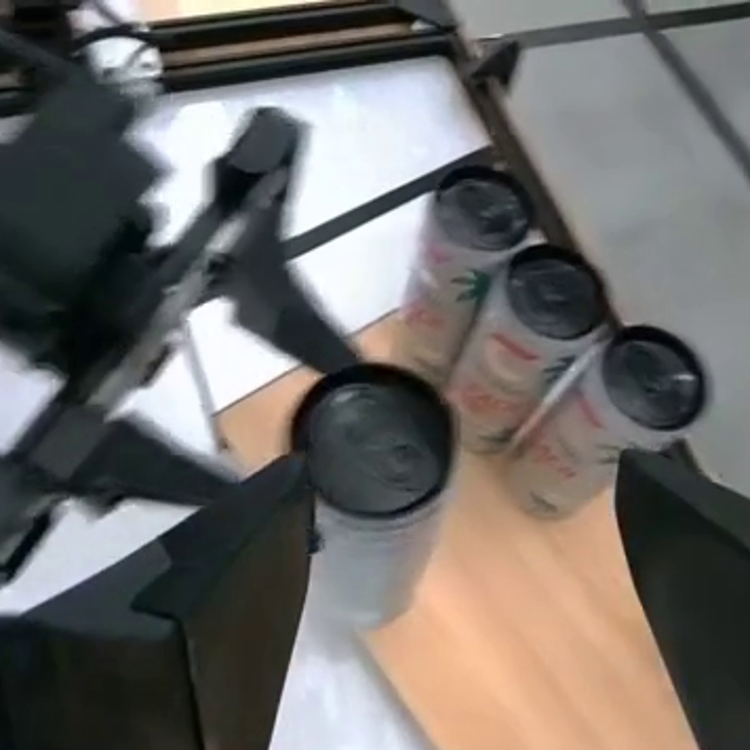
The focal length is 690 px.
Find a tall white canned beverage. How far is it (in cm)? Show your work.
Pixel: (544, 317)
Opposite edges: (481, 315), (555, 380)
Span in pixels = √((555 - 481)² + (380 - 315)²) = 98 px
Actual span ≈ 5.0 cm
Depth = focal length × actual span / span in pixels = 690 × 5.0 / 98 = 35.2 cm
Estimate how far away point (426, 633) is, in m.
0.40
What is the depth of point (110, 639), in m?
0.05
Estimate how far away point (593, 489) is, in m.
0.38
